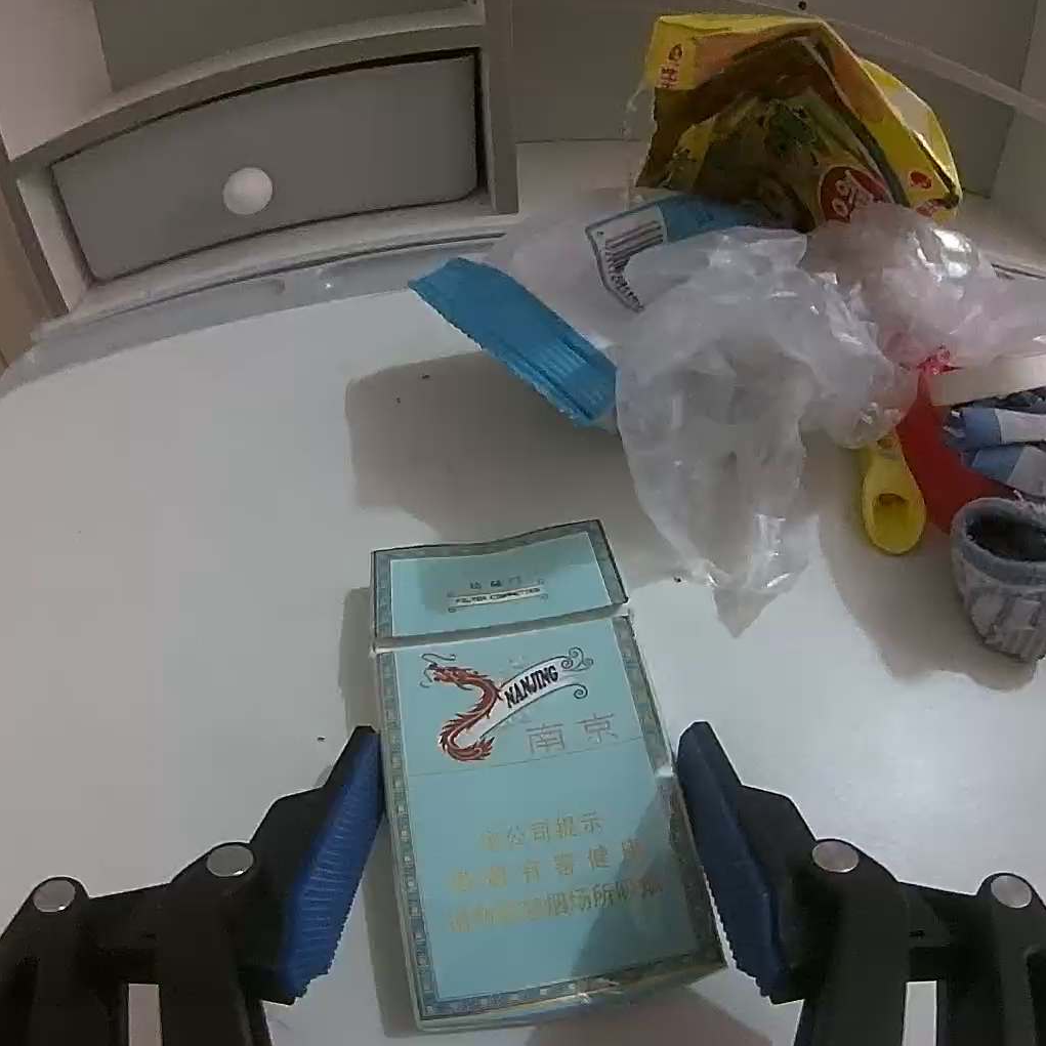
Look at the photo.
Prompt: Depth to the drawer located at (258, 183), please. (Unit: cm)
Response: 26.2

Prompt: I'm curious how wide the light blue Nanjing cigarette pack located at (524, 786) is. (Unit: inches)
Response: 2.2

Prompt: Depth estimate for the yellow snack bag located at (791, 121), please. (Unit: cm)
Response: 12.9

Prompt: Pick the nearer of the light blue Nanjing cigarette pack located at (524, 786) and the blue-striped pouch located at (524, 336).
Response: light blue Nanjing cigarette pack

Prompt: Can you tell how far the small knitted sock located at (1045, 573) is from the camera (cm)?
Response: 12.2

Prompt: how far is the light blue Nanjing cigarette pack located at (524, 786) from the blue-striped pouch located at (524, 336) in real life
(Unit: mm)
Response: 103

